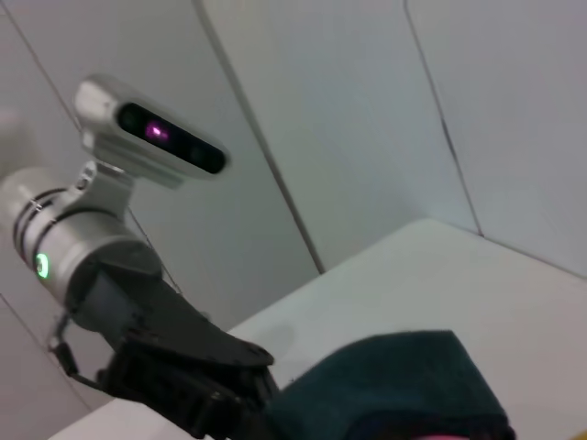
viewer distance to the point at 216,303: 1.50 metres.
lens-to-point at 249,200 distance: 1.44 metres.
the point at 265,187/the point at 457,93 farther from lens: The point at 265,187.
the point at 138,67 depth estimate: 1.28 metres.
the point at 60,88 observed depth: 1.25 metres.
